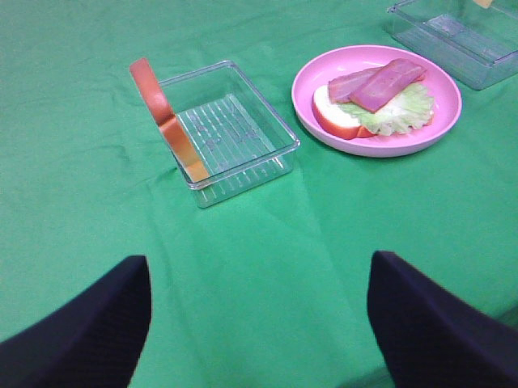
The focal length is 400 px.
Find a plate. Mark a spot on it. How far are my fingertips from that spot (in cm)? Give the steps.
Where the fingertips would meet: at (257, 281), depth ≈ 12.1 cm
Plate: at (348, 60), depth ≈ 58.3 cm
Ahead = object depth − fingertip depth = 58.3 − 12.1 = 46.2 cm
Right of the fingertips ≈ 13.2 cm
Down from the fingertips ≈ -20.1 cm
Distance = √(ahead² + right² + down²) = √(46.2² + 13.2² + (-20.1)²) = 52.1 cm
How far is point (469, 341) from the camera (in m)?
0.07
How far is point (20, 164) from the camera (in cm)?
50.6
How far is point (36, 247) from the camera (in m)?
0.42
